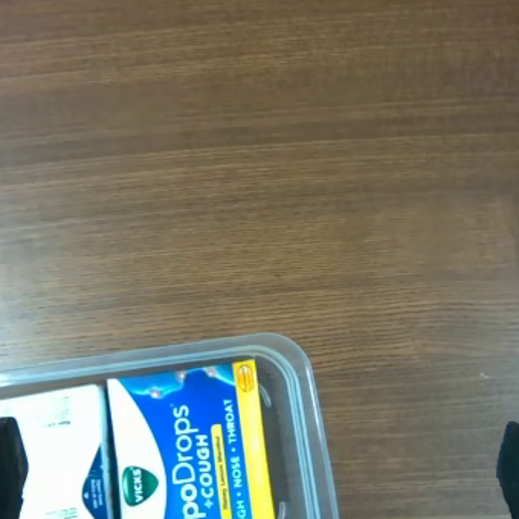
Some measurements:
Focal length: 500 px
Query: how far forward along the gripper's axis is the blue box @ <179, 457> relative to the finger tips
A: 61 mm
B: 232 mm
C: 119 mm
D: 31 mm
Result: C: 119 mm
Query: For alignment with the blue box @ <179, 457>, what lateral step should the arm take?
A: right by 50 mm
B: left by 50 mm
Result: B: left by 50 mm
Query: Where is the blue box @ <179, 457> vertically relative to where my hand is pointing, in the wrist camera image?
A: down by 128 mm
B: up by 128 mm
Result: A: down by 128 mm
